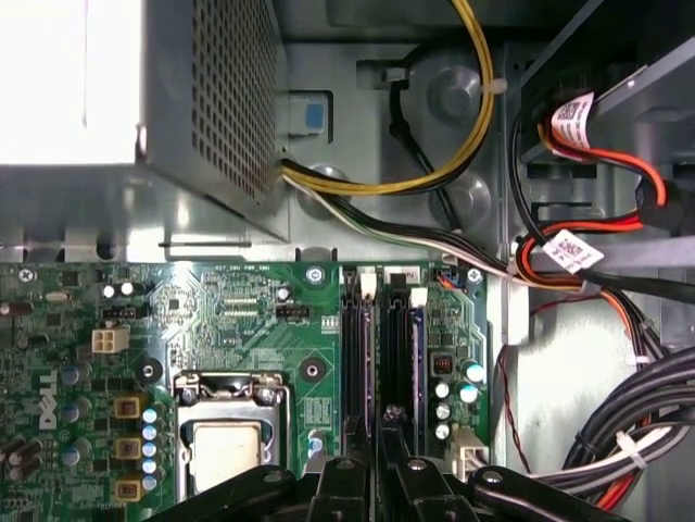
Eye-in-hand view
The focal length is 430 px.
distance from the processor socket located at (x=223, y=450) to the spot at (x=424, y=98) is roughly 7.5 inches
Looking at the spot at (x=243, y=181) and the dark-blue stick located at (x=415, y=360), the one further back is the dark-blue stick located at (x=415, y=360).
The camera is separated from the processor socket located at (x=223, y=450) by 7.5 inches.
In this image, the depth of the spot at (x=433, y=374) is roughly 7.5 inches.
